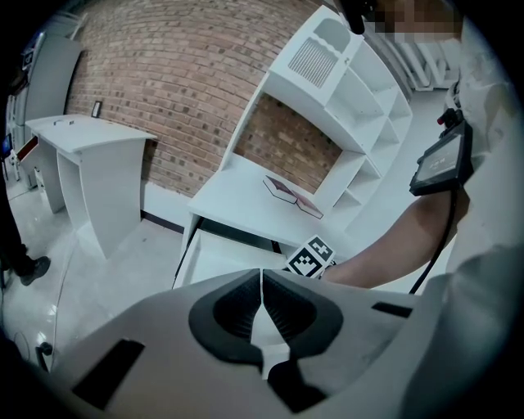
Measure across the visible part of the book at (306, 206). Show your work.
Real size ≈ 24.2 cm
Edges: (293, 193), (319, 219)
Apparent size = √((319 - 293)² + (219 - 193)²) = 37 px
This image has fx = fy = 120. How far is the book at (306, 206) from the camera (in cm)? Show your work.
Distance from the camera = focal length · real size / apparent size = 120 · 24.2 / 37 = 78.5 cm
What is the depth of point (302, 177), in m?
0.958
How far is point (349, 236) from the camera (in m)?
0.833
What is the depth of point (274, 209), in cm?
51.1
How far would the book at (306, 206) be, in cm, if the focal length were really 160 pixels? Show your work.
Distance from the camera = focal length · real size / apparent size = 160 · 24.2 / 37 = 104.6 cm
